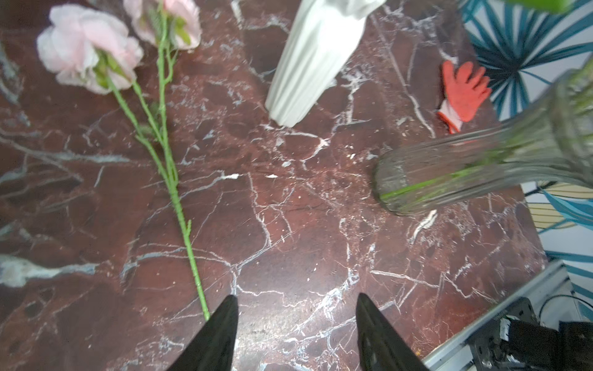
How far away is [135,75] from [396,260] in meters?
0.434

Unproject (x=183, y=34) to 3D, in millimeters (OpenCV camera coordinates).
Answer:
(-136, -170, 250)

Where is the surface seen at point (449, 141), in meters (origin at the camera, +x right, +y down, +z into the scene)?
(0.182, -0.048, 0.246)

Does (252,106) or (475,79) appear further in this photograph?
(475,79)

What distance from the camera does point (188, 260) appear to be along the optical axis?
23.1cm

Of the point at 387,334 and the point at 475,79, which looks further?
the point at 475,79

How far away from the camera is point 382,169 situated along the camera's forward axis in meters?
0.324

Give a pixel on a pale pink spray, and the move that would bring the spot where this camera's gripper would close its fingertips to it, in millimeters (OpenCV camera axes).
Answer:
(87, 45), offset (-192, -170, 94)

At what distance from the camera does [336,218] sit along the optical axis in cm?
31.0

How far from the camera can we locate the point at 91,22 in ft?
0.634

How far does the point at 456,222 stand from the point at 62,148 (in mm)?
595

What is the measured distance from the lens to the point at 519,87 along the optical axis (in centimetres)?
55.0

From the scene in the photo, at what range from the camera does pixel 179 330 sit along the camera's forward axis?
0.216 metres

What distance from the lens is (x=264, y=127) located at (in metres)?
0.296

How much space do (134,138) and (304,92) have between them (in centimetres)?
19.8

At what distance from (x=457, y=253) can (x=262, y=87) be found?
447mm

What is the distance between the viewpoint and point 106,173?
218mm

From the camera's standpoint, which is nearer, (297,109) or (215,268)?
(215,268)

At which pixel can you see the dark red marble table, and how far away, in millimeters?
[288, 225], 281 millimeters
